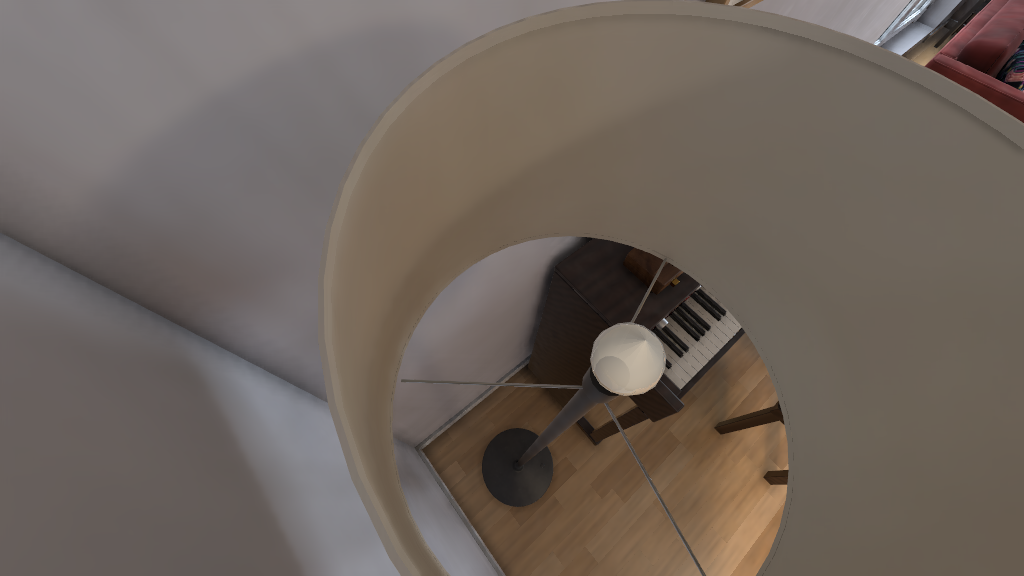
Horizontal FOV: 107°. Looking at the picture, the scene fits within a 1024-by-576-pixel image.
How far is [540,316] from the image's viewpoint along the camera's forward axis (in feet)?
4.23

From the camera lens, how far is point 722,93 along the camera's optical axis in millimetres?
249

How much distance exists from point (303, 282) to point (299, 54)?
247 millimetres

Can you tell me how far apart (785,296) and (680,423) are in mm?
1459

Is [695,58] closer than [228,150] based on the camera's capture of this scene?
Yes

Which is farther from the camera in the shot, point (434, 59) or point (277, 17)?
point (434, 59)

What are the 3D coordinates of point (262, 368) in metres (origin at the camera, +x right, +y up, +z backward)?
(-0.328, -0.106, -0.503)

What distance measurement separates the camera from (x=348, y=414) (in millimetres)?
128

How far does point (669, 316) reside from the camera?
1.04 meters

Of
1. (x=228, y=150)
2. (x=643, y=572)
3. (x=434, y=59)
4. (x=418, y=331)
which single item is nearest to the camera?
(x=228, y=150)

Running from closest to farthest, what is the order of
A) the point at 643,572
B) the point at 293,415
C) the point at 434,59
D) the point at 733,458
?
the point at 434,59 → the point at 293,415 → the point at 643,572 → the point at 733,458

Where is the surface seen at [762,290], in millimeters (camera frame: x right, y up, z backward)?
(237, -2, -362)

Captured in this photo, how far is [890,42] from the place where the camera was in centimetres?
285.4

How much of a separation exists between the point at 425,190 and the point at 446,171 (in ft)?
0.07

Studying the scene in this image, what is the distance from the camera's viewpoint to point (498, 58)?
0.20 meters

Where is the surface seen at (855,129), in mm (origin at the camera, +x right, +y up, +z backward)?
(199, 92, -222)

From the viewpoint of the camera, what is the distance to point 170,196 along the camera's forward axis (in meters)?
0.28

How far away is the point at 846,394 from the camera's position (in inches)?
11.47

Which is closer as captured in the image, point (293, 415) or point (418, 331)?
point (293, 415)

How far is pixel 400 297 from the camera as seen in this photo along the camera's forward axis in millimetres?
292

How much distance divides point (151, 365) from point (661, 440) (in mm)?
1656

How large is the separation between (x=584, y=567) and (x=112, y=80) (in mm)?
1665

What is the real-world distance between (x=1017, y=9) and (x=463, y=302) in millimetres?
2970
